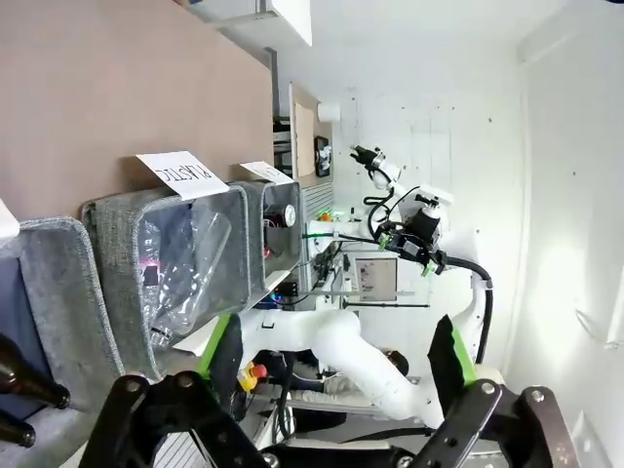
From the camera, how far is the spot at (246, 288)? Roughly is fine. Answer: Around 0.6 m
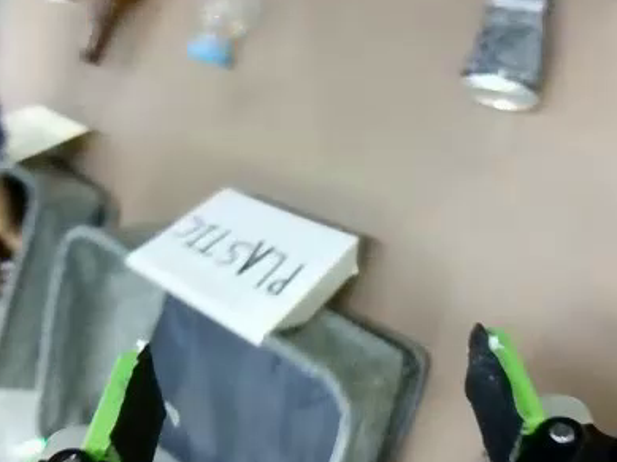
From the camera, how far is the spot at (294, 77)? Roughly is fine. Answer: Around 0.5 m
